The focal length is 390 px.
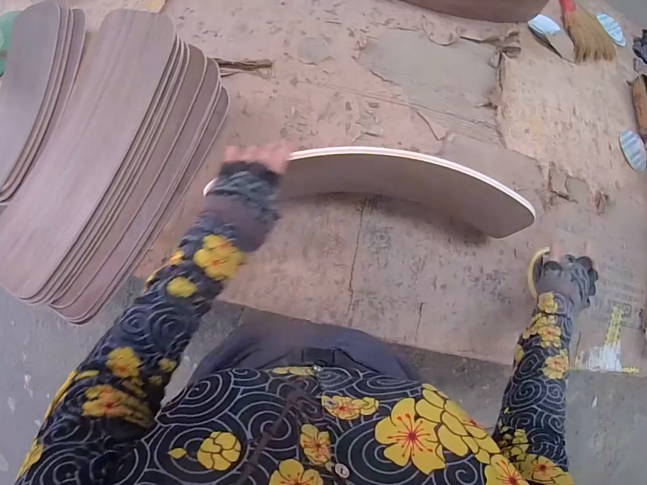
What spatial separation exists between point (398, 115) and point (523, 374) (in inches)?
20.99

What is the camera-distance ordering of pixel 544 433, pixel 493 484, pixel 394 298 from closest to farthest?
1. pixel 493 484
2. pixel 544 433
3. pixel 394 298

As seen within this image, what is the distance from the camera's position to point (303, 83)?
0.73 metres

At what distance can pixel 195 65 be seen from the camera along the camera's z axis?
59.3 cm

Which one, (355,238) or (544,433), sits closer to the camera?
(544,433)

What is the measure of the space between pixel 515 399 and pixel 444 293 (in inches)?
10.51

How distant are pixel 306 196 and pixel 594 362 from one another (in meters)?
0.74

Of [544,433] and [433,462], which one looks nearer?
[433,462]

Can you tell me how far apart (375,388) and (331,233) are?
1.305ft

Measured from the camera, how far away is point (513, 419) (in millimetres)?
418

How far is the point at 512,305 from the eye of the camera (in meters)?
0.69

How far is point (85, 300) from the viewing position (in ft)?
1.81

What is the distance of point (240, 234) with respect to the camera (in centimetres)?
47.9

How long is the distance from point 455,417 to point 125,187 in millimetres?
583

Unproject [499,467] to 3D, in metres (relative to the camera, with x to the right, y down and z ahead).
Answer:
(0.144, 0.174, 0.243)

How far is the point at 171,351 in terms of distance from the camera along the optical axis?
15.47 inches

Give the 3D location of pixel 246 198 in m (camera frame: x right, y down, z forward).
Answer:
(-0.096, -0.055, 0.473)

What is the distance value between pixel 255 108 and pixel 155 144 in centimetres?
21.4

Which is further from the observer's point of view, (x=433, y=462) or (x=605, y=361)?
(x=605, y=361)

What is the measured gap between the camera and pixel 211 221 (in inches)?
18.27

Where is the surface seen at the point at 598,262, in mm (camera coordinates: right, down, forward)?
(648, 44, 730)

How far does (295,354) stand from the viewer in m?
0.43

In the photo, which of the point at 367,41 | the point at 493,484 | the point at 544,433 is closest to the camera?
the point at 493,484
